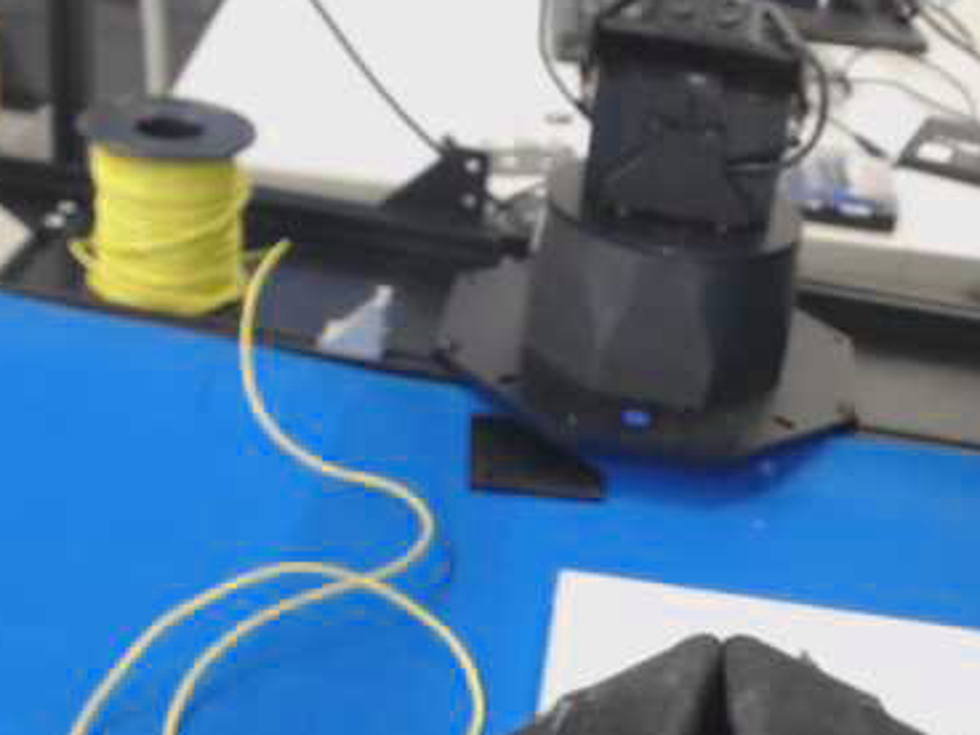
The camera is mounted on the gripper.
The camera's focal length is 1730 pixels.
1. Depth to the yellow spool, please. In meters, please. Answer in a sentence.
It's roughly 0.780 m from the lens.
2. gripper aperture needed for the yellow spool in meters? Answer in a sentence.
It's about 0.068 m across.
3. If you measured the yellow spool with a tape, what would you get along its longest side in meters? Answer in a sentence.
I'd guess 0.102 m.
